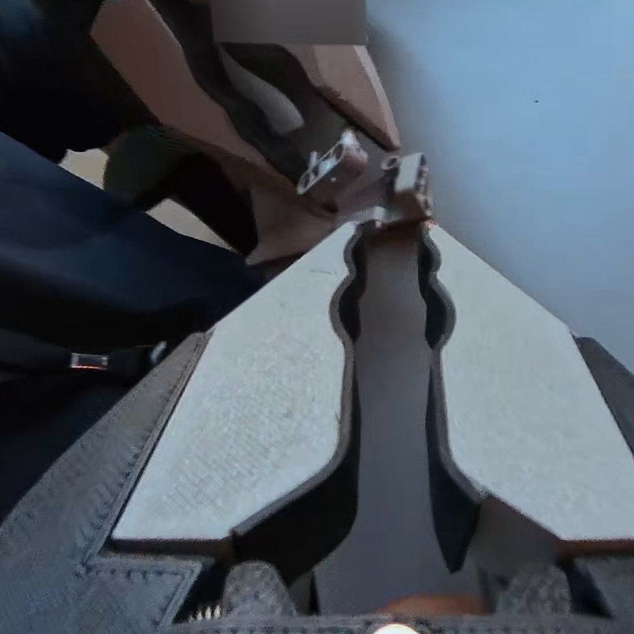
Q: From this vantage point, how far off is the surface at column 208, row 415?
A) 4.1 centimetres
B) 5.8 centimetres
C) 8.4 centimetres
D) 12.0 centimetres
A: C)
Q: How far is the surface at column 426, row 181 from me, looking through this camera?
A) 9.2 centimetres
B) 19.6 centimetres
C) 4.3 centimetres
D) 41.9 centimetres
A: B)
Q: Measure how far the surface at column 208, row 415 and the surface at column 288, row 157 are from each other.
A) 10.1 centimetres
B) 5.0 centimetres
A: A)
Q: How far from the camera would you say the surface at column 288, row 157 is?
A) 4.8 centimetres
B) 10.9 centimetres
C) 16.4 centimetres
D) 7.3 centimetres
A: C)
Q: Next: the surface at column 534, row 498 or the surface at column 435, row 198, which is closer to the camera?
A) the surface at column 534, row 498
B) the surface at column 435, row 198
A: A)
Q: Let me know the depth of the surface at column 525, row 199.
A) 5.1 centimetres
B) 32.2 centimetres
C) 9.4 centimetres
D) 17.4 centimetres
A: D)
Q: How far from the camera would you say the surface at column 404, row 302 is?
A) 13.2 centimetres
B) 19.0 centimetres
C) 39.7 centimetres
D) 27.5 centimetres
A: B)
